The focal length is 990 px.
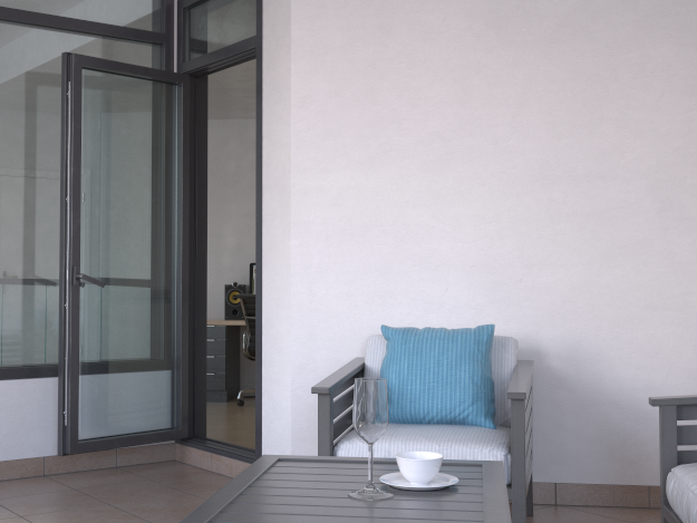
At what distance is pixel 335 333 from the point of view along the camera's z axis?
15.1 feet

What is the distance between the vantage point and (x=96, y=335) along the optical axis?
5039 mm

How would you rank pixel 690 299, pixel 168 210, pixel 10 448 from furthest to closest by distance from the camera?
1. pixel 168 210
2. pixel 10 448
3. pixel 690 299

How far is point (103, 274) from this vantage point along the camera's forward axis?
16.6 feet

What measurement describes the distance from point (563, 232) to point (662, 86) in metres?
0.78

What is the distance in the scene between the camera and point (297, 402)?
4.62 meters

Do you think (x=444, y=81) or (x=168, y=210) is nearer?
(x=444, y=81)

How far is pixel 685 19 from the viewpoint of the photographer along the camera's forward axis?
4423 millimetres

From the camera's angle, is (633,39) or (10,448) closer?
(633,39)

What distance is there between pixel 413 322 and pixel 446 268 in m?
0.29

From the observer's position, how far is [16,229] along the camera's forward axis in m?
5.06

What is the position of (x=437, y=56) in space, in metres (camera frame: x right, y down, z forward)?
(0.41, -0.95, 4.56)

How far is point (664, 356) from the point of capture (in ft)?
14.5

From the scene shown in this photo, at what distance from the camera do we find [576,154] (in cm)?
447

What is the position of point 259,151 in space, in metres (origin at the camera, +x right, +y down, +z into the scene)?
(-0.44, -0.55, 4.86)

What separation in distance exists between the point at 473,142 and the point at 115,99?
1.92m

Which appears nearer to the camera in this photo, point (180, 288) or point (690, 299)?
point (690, 299)

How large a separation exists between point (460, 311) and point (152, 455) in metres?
2.01

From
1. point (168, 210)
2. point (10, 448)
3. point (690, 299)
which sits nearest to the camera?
point (690, 299)

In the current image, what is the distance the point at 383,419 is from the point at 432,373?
5.47 ft

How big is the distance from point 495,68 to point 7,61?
2.49 metres

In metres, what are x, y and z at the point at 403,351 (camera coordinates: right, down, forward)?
(0.23, 0.38, 4.13)

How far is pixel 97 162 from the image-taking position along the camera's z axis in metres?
5.05
